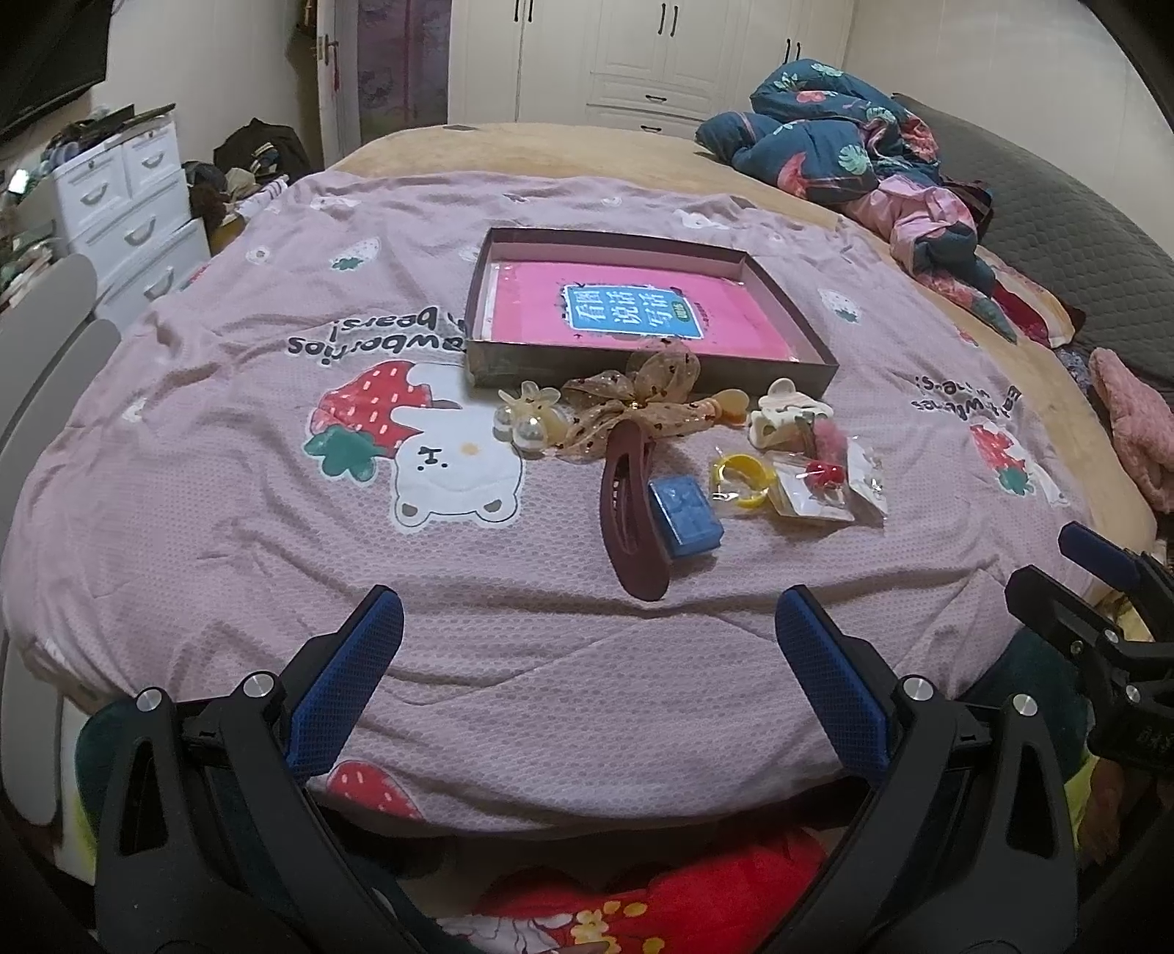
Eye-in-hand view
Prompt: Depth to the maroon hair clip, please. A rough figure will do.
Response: 9 inches.

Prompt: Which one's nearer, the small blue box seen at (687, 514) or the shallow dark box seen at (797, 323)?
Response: The small blue box.

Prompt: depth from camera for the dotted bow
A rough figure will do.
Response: 12 inches.

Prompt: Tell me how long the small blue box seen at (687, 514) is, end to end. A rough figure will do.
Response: 2 inches.

